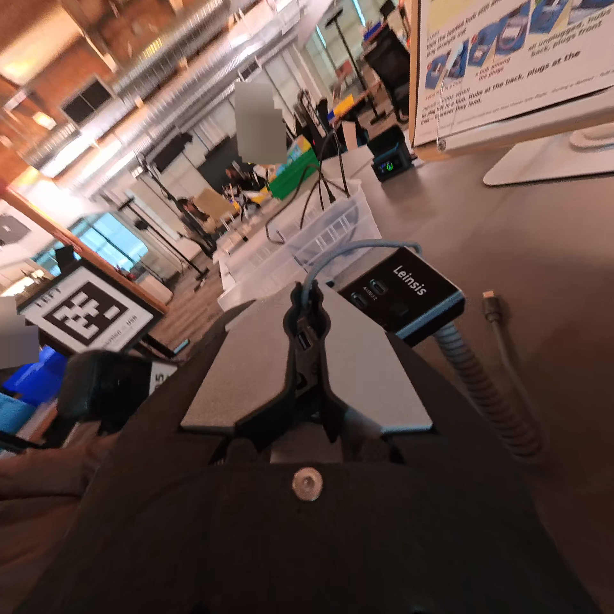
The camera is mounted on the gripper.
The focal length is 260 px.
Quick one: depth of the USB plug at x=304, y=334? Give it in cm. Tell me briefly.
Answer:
Roughly 15 centimetres.
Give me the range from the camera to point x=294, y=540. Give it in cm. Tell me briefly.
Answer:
It's roughly 4 centimetres from the lens.
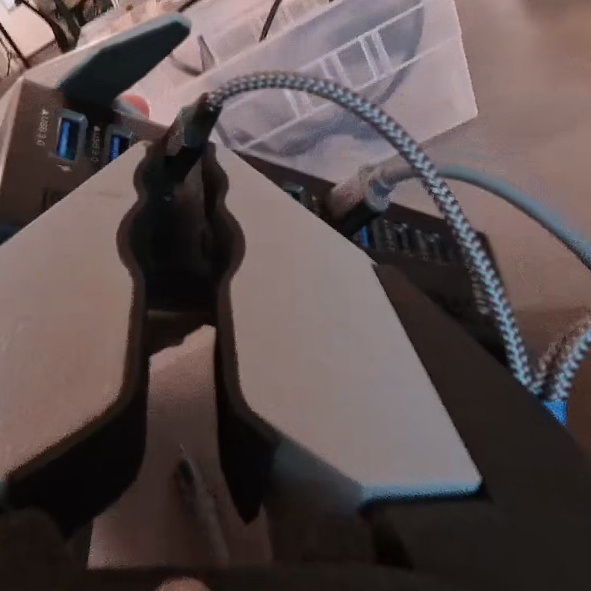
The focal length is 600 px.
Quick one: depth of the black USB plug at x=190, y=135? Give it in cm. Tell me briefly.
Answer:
Roughly 12 centimetres.
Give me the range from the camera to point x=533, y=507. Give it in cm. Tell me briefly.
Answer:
It's roughly 7 centimetres from the lens.
